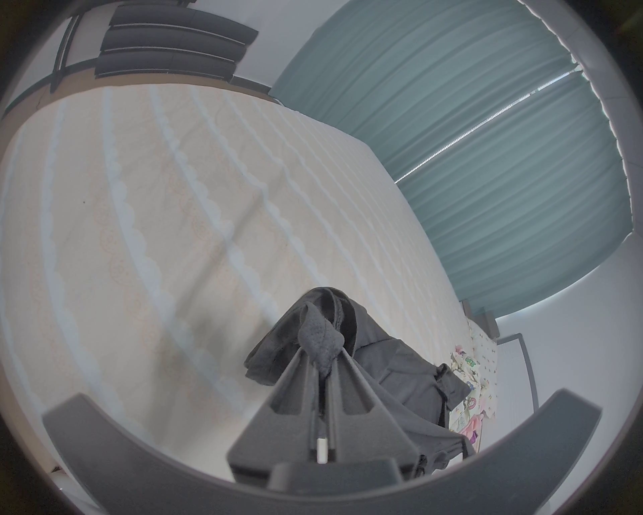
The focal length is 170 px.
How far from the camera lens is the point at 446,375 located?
1.087ft

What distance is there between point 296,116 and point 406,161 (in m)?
1.139

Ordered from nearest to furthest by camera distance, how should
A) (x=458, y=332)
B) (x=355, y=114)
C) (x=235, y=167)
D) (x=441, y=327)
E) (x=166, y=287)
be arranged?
(x=166, y=287) < (x=235, y=167) < (x=441, y=327) < (x=458, y=332) < (x=355, y=114)

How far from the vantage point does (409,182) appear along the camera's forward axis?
125.2 cm

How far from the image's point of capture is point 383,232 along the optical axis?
44.7 cm

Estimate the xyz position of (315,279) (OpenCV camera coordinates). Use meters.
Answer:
(-0.006, 0.027, 0.212)

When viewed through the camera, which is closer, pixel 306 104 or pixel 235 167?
pixel 235 167

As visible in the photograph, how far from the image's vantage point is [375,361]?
0.193 meters

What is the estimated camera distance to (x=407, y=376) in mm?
256

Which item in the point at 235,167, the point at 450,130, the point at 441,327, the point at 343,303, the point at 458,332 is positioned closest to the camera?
the point at 343,303

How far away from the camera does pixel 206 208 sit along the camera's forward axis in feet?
0.492

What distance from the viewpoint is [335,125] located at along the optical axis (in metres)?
1.349

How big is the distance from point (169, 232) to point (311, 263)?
156 millimetres

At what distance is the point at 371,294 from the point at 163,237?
283 mm

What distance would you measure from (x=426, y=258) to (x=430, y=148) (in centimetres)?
96.8

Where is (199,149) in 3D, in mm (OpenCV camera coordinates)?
(-151, -134, 167)

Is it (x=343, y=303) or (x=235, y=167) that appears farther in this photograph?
(x=235, y=167)

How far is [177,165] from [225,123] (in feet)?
0.464

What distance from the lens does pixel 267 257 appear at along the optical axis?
17.9cm

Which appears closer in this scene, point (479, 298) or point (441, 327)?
point (441, 327)

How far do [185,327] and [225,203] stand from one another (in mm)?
127

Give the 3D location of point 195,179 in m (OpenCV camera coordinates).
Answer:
(-0.133, -0.083, 0.151)

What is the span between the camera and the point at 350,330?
15.9cm
